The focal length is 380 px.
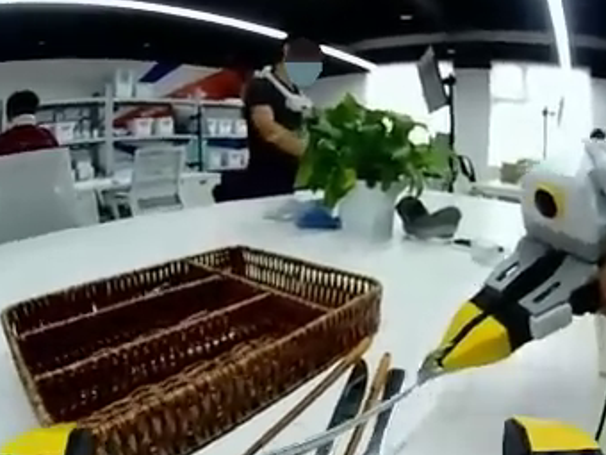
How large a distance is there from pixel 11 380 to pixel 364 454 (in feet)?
1.054

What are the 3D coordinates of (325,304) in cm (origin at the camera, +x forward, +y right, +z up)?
(45.1, 2.8, -9.3)

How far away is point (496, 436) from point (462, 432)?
28 mm

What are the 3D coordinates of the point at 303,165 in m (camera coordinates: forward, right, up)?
(0.850, 0.003, 0.142)

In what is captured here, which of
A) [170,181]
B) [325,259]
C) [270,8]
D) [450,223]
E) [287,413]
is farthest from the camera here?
[270,8]

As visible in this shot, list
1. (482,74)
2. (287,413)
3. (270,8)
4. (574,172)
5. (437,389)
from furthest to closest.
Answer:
(482,74), (270,8), (437,389), (287,413), (574,172)

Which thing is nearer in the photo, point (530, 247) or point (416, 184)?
point (530, 247)

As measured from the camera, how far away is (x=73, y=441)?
0.078 meters

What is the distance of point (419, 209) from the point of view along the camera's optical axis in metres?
0.876

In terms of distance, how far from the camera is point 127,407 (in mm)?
242

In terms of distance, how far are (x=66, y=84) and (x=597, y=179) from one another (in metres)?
4.981

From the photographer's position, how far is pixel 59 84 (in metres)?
3.652

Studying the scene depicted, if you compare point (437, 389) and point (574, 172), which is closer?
point (574, 172)

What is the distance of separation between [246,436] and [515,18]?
4874 mm

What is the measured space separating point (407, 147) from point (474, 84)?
5033 millimetres

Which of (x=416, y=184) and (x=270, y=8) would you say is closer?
(x=416, y=184)

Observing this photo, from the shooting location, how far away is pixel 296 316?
359 millimetres

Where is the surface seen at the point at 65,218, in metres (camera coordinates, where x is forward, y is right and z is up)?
(0.993, -0.726, 0.045)

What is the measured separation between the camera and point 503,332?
0.717 ft

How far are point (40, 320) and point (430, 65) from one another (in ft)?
7.041

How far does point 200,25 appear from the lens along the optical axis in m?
4.071

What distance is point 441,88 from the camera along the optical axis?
1.879m

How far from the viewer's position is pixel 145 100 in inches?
167.42
